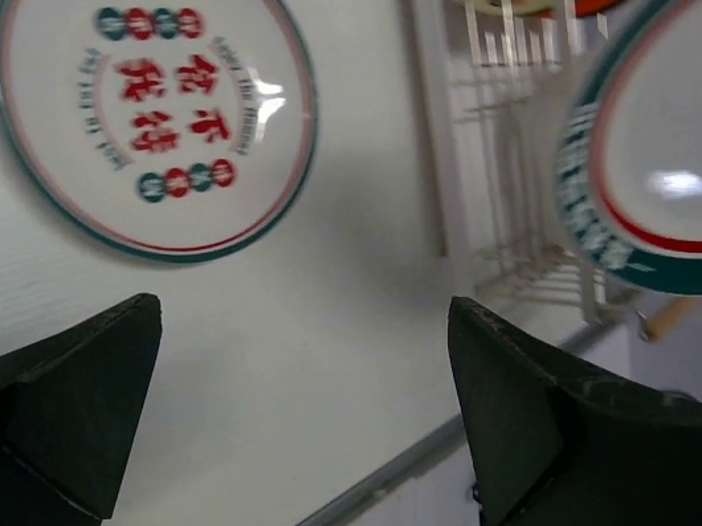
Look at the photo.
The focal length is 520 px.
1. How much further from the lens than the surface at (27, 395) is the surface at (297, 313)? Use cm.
30.6
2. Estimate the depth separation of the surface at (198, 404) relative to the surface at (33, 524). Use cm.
25.1
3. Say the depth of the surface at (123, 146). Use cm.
29.1
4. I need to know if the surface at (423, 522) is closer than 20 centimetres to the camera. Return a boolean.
False
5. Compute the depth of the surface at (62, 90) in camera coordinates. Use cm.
26.9
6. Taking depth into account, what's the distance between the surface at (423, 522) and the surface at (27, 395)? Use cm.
48.5
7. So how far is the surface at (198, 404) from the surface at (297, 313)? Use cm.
9.6
